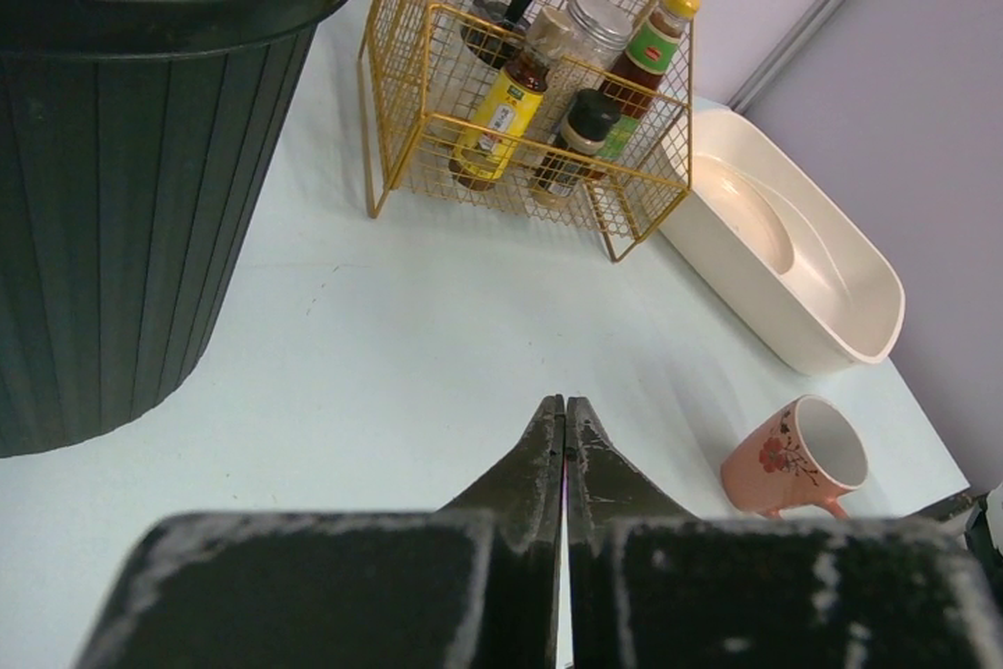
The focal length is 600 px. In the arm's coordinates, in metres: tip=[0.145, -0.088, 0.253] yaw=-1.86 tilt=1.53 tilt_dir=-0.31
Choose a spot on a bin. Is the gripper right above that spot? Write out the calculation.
Bin: at (103, 211)
Going straight down, the gripper lands at: (339, 619)
Gap right in the image ≈ -0.127 m
Gap up in the image ≈ 0.063 m
Image right, in the arm's axes = (cos(yaw), sin(yaw)) = (cos(-1.86), sin(-1.86)) = (-0.285, -0.958)
Image up, in the arm's axes = (-sin(yaw), cos(yaw)) = (0.958, -0.285)
Move = gap right · image right + gap up · image up = -0.127 · (-0.285, -0.958) + 0.063 · (0.958, -0.285) = (0.097, 0.104) m
Goal = tip + move = (0.145, -0.088) + (0.097, 0.104) = (0.242, 0.016) m
Distance to move = √(0.097² + 0.104²) = 0.142 m
Lined up (within 0.02 m)? 0.142 ≥ 0.02, so no
